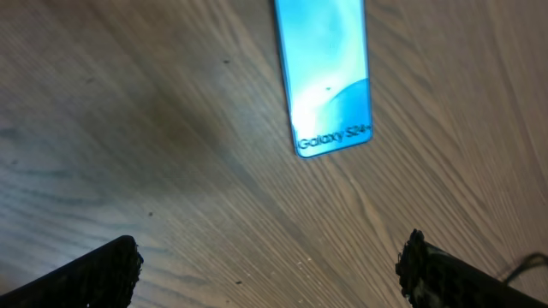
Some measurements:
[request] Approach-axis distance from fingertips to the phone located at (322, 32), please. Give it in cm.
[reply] 16.6 centimeters.
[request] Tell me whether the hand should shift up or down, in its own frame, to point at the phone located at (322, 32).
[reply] Up.
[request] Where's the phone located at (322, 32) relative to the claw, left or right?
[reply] Right.
